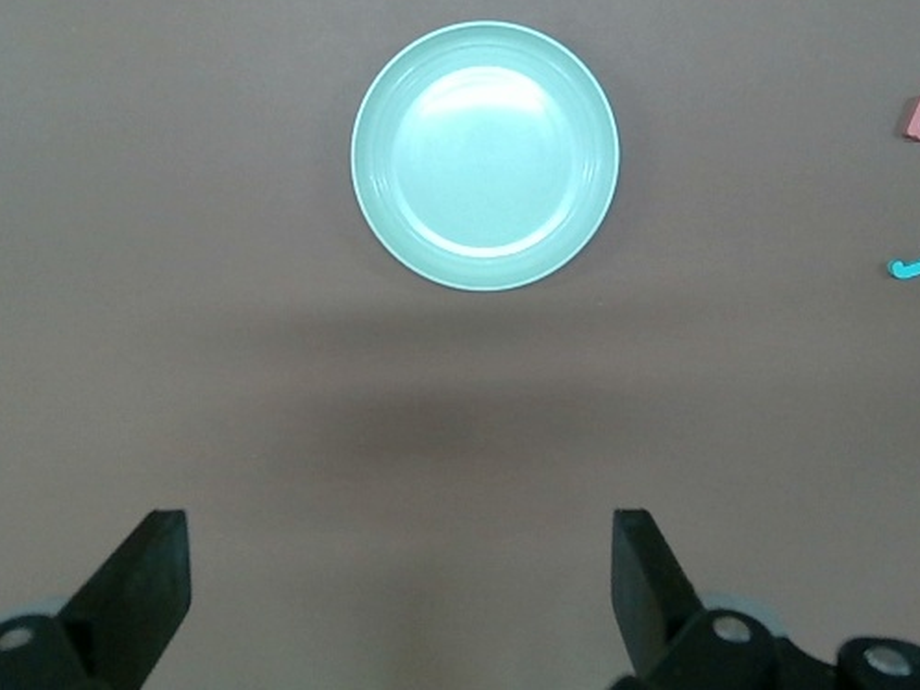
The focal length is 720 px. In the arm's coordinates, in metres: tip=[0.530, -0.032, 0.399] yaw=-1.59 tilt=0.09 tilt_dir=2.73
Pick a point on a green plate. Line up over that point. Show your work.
Green plate: at (485, 156)
Where the gripper would land: (453, 245)
Offset right in the picture ≈ 0.026 m
Offset up in the picture ≈ 0.068 m
Picture right, in the arm's axes = (cos(yaw), sin(yaw)) = (cos(-1.59), sin(-1.59)) = (-0.019, -1.000)
Picture up, in the arm's axes = (-sin(yaw), cos(yaw)) = (1.000, -0.019)
Move = offset right × picture right + offset up × picture up = 0.026 × (-0.019, -1.000) + 0.068 × (1.000, -0.019) = (0.068, -0.027) m
New position = tip + move = (0.530, -0.032) + (0.068, -0.027) = (0.598, -0.059) m
Length of the move = √(0.068² + (-0.027)²) = 0.073 m
Lined up to begin with (within 0.02 m)? 0.073 ≥ 0.02, so no
